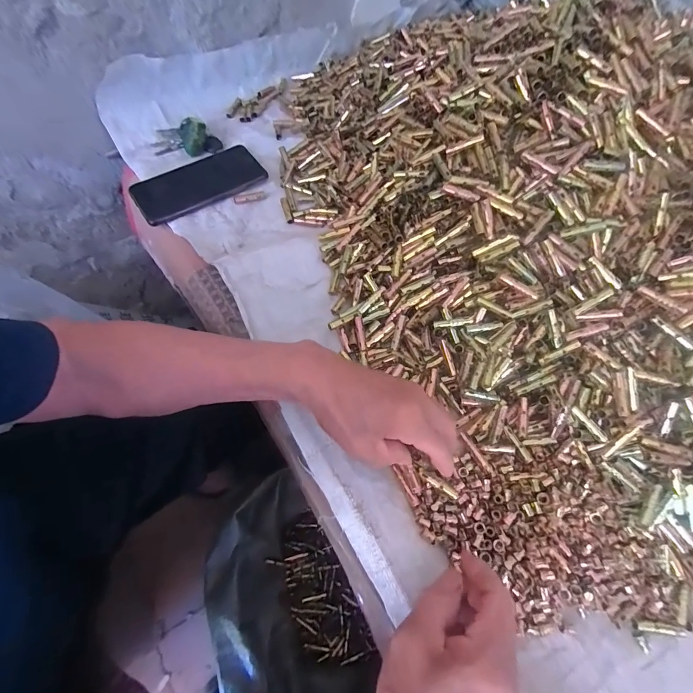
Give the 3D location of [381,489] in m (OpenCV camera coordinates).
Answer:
(0.031, 0.128, 0.326)

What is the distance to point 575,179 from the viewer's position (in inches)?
14.03

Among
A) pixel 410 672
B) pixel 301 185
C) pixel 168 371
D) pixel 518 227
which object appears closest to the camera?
pixel 410 672

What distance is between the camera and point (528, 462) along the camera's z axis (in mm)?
337

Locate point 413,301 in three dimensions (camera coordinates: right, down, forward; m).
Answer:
(0.072, -0.048, 0.389)

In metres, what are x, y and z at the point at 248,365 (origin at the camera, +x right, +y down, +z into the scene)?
(-0.079, 0.015, 0.295)

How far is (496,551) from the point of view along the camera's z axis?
309mm

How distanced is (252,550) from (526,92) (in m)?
0.698

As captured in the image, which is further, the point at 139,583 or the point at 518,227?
the point at 139,583

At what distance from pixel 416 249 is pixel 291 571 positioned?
1.768ft

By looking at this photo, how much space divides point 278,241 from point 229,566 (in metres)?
0.463

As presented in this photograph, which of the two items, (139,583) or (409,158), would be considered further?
(139,583)

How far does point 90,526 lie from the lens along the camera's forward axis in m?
0.401

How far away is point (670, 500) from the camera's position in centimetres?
31.0

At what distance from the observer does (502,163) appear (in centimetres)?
37.4

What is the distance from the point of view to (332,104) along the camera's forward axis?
51.7 cm

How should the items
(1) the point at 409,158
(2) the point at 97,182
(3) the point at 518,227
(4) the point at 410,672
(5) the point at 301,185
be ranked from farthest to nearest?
(2) the point at 97,182, (5) the point at 301,185, (1) the point at 409,158, (3) the point at 518,227, (4) the point at 410,672

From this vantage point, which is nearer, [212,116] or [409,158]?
[409,158]

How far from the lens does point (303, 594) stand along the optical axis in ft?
1.908

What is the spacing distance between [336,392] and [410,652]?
169 mm

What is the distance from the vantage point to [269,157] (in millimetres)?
526

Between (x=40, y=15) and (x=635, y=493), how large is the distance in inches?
29.88

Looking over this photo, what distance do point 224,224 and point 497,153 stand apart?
1.059 ft
